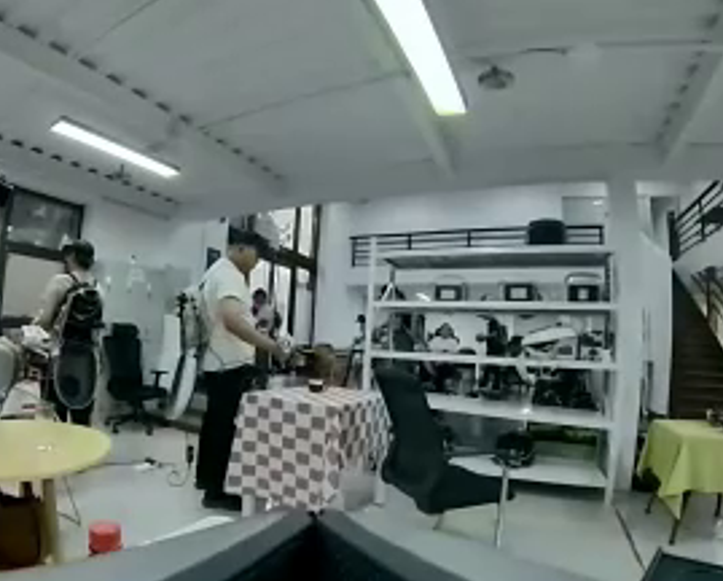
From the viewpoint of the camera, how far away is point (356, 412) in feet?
7.01

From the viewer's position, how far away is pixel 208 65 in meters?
2.60

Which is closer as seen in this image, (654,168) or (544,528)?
(544,528)

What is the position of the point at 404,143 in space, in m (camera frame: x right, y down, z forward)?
(0.415, -1.378, 3.759)

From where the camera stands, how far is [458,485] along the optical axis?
166.6cm

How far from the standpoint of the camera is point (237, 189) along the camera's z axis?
5.03 metres

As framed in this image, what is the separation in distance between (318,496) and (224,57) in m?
2.82

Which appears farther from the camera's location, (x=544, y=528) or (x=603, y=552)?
(x=544, y=528)

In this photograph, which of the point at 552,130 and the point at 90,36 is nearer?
the point at 90,36

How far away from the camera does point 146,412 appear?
427.3cm

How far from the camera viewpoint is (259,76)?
275.1 cm

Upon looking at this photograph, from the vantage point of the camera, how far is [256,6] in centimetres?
206.9

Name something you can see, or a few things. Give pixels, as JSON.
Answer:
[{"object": "red bottle", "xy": [103, 539]}]

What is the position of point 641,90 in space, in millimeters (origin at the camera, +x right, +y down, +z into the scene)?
(2032, -1461, 2556)

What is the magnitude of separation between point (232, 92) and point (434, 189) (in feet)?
7.14

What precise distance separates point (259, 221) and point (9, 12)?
5140 mm

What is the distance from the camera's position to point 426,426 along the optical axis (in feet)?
5.46

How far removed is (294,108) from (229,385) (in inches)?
89.60
